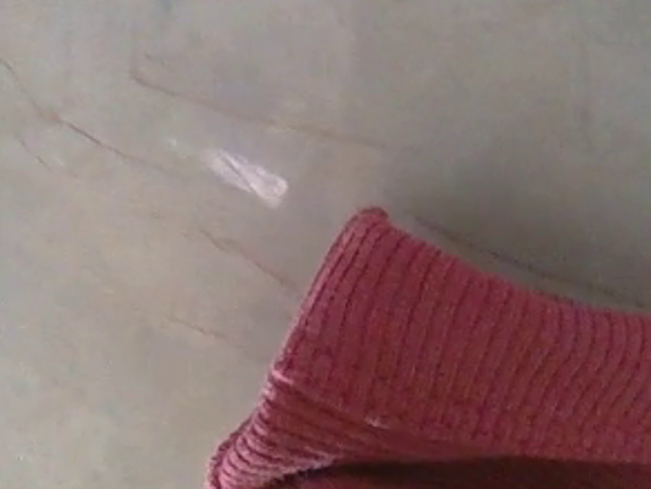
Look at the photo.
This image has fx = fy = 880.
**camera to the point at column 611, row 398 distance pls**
It's 9.9 cm away.

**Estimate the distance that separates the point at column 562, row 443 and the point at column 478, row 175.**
Around 3.2 cm.

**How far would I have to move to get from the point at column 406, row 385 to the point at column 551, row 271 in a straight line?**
Estimated: 2.4 cm.

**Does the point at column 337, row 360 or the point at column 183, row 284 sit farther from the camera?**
The point at column 183, row 284 is farther.

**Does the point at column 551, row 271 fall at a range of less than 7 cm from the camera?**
No.

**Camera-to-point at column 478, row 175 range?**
It's about 10.4 cm away.

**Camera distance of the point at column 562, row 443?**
Roughly 10.1 cm.

